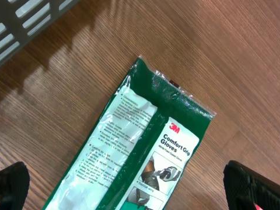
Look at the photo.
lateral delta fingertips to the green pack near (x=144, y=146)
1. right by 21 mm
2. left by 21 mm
1. right by 21 mm

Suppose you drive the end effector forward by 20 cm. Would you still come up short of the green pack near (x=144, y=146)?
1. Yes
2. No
2. No

